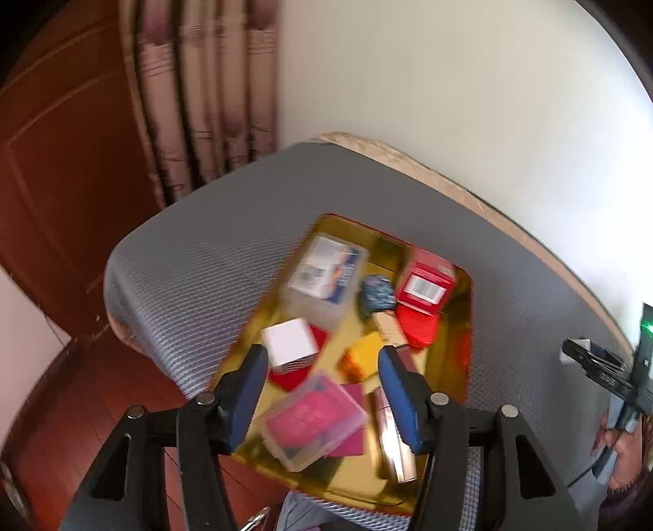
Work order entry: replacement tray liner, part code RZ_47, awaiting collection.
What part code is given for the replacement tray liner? The part code is RZ_47.
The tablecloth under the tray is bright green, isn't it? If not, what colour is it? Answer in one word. Grey
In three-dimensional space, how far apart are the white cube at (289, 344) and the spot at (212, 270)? 14.4 cm
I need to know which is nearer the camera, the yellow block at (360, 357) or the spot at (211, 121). the yellow block at (360, 357)
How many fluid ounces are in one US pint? 16 US fluid ounces
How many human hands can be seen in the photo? There is one human hand visible.
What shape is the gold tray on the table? The gold tray is rectangular with rounded corners.
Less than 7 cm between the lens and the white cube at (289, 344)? no
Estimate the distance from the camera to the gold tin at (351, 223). 25.2 cm
